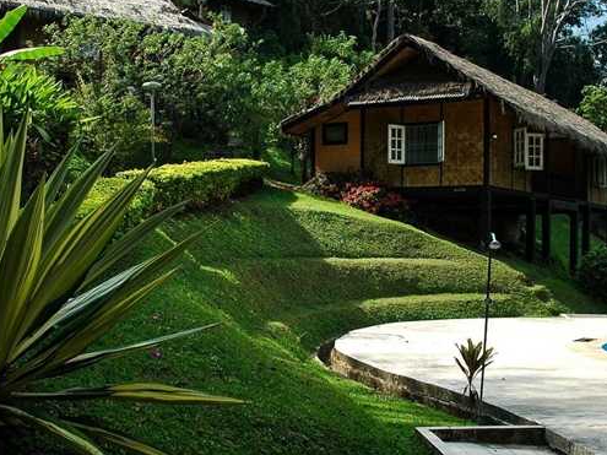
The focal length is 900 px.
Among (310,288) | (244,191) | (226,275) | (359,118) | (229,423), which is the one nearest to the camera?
(229,423)

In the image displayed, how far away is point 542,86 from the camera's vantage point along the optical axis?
38834 mm

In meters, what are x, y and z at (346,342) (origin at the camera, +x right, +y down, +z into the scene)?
(0.59, 1.60, 12.46)

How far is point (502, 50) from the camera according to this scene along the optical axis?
140ft

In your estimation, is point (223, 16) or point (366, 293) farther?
point (223, 16)

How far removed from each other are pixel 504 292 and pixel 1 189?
1687 centimetres

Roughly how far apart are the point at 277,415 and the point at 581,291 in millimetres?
18237

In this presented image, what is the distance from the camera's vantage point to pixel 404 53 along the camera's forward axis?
22731 millimetres

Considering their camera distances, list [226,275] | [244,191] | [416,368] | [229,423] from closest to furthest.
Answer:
1. [229,423]
2. [416,368]
3. [226,275]
4. [244,191]

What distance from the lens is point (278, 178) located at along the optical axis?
27557 millimetres

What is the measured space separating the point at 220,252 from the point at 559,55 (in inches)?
1313

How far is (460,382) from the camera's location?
893cm

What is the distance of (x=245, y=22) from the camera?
3745 centimetres

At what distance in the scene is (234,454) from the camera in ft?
15.4

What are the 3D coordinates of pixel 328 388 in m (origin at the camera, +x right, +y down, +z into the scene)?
(0.19, 1.22, 6.80)

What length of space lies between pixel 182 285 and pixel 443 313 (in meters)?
8.49

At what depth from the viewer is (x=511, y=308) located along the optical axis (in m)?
18.7

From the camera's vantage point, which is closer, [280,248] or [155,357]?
[155,357]

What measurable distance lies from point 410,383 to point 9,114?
485cm

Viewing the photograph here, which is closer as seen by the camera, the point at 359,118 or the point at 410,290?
the point at 410,290

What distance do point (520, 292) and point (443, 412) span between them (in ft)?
38.7

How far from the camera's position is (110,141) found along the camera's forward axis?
19633mm

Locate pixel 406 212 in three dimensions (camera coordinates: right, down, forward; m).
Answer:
(2.52, -0.36, 22.31)
